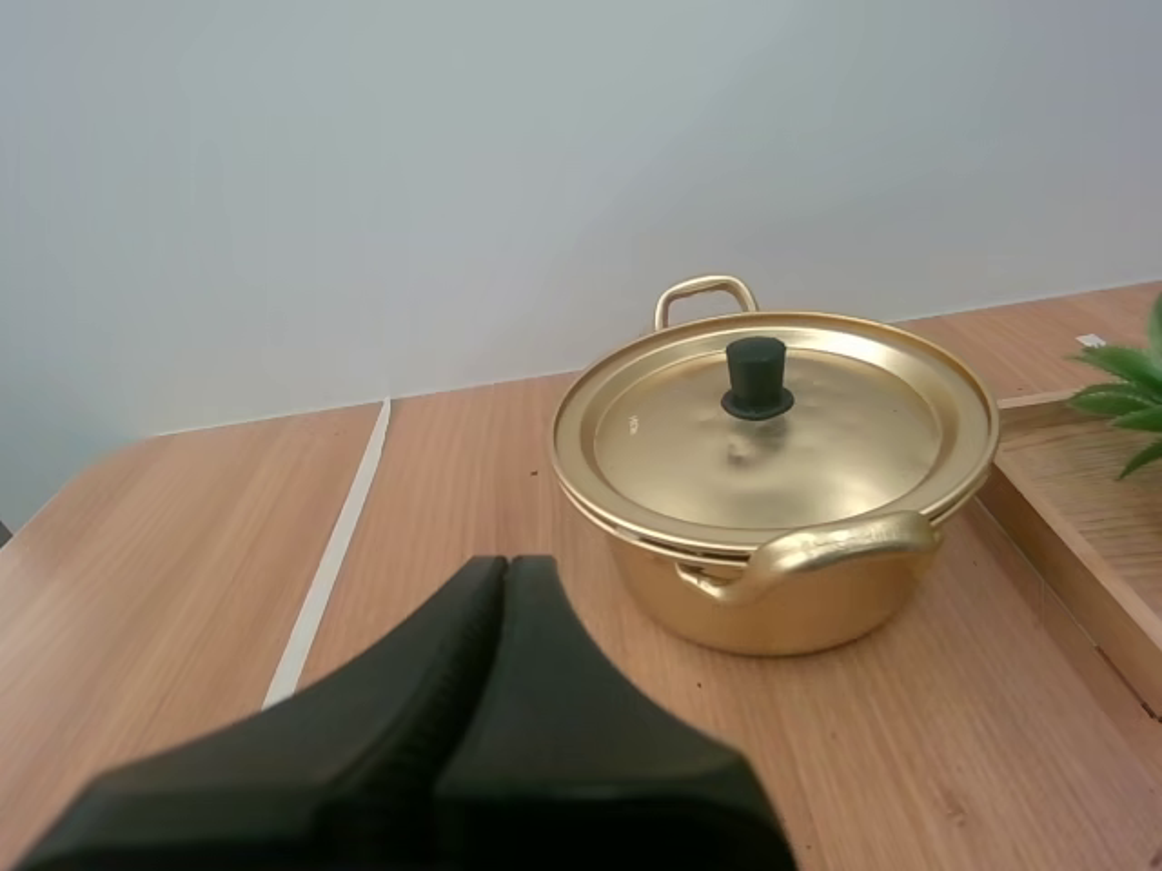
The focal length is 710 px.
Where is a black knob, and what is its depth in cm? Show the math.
Position in the image: (756, 362)
Edge pixels: (758, 336), (758, 420)
Span in the image = 420 - 336 = 84 px
Real span ~ 3.3 cm
Depth = focal length * real span / span in the image = 710 * 3.3 / 84 = 27.9 cm
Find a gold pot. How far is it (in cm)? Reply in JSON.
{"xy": [772, 463], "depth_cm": 25.4}
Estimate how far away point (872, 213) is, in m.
0.452
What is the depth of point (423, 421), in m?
0.478
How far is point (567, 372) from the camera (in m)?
0.506
